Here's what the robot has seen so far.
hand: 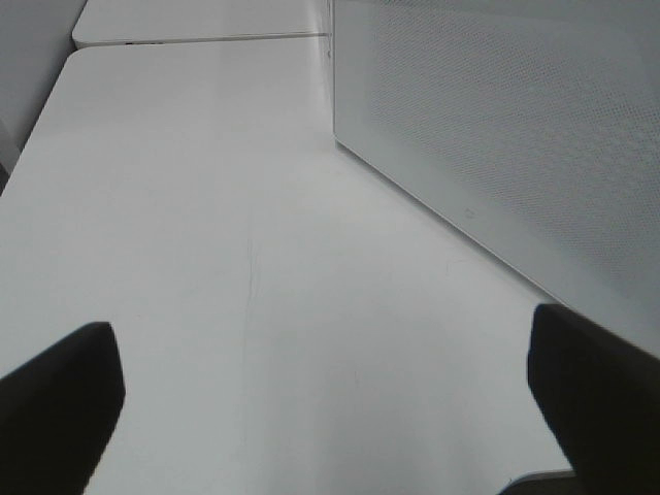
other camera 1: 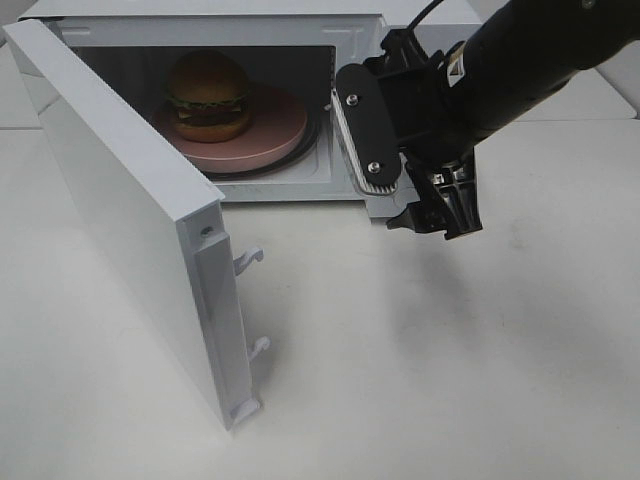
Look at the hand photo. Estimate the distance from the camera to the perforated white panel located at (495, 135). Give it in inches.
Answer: 14.6 in
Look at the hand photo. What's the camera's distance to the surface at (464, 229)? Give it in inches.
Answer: 18.0 in
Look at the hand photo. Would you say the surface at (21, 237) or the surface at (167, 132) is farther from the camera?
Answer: the surface at (167, 132)
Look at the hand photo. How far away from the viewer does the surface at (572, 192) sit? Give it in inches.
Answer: 13.5 in
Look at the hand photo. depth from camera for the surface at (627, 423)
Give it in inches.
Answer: 3.4 in
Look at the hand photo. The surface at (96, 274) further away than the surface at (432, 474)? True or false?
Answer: true
